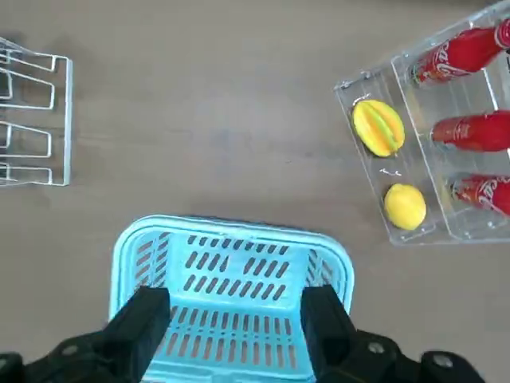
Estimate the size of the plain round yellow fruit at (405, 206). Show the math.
Physical size ~ 7.9 cm
Endpoints: (405, 184), (405, 229)
Size in the image = 229 - 184 = 45 px
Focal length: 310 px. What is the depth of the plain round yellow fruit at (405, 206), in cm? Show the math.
Depth = focal length * physical size / size in the image = 310 * 7.9 / 45 = 54.4 cm
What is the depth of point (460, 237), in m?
0.581
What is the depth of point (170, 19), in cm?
53.4
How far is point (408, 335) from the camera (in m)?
0.613
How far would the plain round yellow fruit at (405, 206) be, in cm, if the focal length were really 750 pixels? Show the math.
Depth = focal length * physical size / size in the image = 750 * 7.9 / 45 = 131.7 cm
